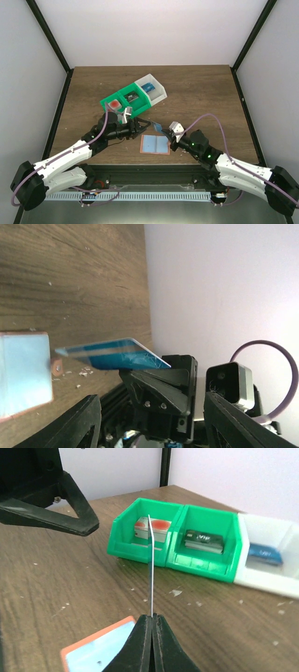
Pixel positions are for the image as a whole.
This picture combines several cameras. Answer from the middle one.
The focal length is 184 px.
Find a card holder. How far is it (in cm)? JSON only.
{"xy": [23, 371], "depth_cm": 22.5}
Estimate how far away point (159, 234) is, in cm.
70.3
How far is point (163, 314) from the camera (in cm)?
73.0
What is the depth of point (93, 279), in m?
0.38
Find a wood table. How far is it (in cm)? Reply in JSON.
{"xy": [69, 270], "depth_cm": 32.1}
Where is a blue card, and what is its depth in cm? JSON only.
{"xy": [109, 356], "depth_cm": 15.3}
